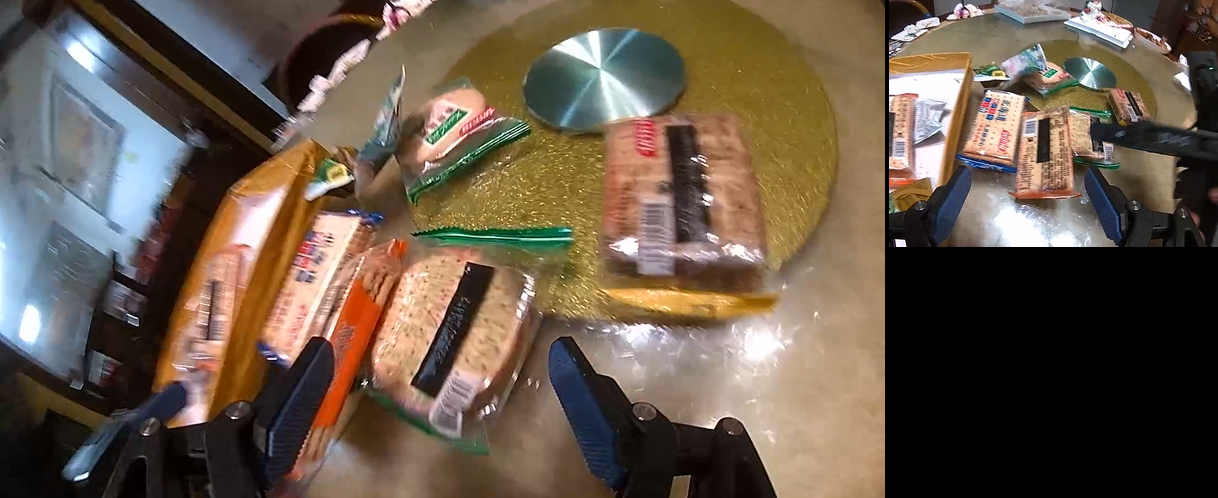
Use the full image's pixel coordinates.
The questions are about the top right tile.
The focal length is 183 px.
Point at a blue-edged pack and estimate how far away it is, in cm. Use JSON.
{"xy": [997, 126], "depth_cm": 21.4}
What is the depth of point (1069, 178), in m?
0.159
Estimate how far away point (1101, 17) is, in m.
0.554
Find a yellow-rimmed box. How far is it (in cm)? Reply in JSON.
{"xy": [958, 108], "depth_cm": 20.8}
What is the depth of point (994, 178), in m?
0.223
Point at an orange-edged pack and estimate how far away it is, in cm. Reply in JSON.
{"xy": [1045, 152], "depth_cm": 18.4}
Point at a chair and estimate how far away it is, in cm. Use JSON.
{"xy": [890, 18], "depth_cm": 100.4}
